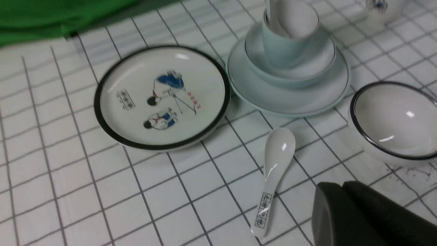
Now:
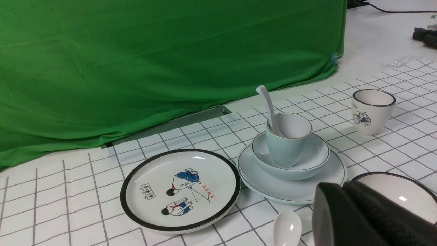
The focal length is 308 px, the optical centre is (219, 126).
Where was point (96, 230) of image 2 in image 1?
[73, 145]
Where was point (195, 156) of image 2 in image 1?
[178, 56]
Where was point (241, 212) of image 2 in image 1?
[230, 124]
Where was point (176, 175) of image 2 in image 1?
[157, 80]
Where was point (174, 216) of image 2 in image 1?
[158, 130]
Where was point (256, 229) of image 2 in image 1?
[246, 145]
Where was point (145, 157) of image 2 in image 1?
[119, 53]
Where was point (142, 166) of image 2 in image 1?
[117, 68]
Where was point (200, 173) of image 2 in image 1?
[184, 76]
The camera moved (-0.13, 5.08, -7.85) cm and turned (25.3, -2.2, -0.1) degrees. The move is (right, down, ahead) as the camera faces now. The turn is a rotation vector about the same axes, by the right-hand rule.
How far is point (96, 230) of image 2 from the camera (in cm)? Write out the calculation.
Same point in image 1: (73, 145)
Lens distortion: small
Corrected for the turn = (73, 145) rotated by (-25.3, 2.2, 0.1) degrees = (68, 293)
Parallax in y = 293 - 230 = 63 px
Pixels from centre = 293 - 126 = 167 px
Depth = (focal length * move down - pixels from centre * move ahead) / parallax = (308 * 5.08 - 167 * (-7.85)) / 63 = (1564.64 - (-1310.95)) / 63 = 2875.59 / 63 = 45.6 cm
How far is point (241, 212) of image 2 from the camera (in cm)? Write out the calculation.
Same point in image 1: (230, 124)
Lens distortion: small
Corrected for the turn = (230, 124) rotated by (-25.3, 2.2, 0.1) degrees = (244, 269)
Parallax in y = 269 - 212 = 57 px
Pixels from centre = 269 - 126 = 143 px
Depth = (focal length * move down - pixels from centre * move ahead) / parallax = (308 * 5.08 - 143 * (-7.85)) / 57 = (1564.64 - (-1122.55)) / 57 = 2687.19 / 57 = 47.1 cm
